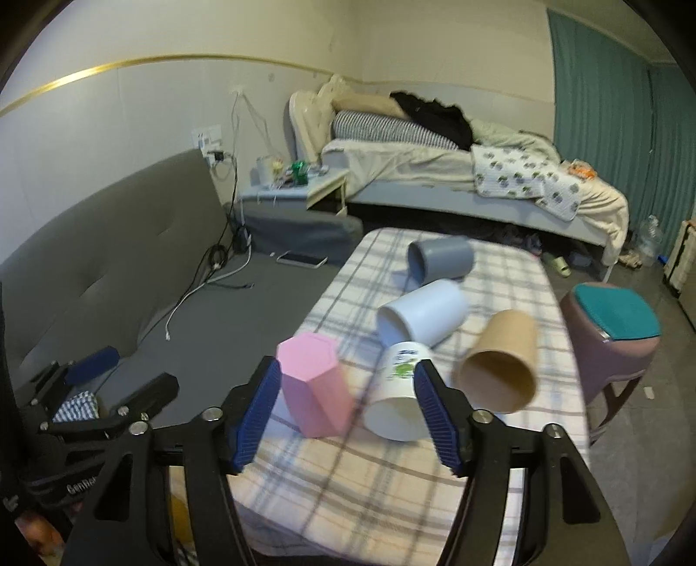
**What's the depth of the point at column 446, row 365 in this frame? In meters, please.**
About 0.299 meters from the camera.

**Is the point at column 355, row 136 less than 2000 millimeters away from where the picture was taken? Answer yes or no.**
yes

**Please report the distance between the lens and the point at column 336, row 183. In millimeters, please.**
It's roughly 1291 millimeters from the lens.

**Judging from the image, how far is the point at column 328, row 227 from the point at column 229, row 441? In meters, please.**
approx 0.818 meters

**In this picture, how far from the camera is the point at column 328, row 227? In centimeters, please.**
About 84.4 centimeters from the camera.

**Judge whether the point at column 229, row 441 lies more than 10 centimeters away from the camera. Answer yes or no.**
no

